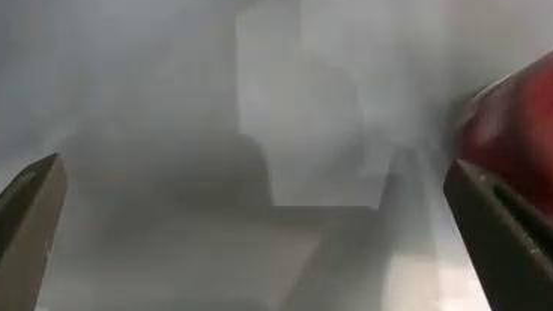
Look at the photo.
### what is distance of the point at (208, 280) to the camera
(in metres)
0.141 metres

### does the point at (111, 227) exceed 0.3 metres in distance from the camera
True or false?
False

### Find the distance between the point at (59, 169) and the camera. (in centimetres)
11.7 centimetres

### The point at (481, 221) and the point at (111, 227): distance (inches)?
3.9 inches

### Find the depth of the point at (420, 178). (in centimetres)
15.7 centimetres

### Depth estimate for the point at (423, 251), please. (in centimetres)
15.2 centimetres

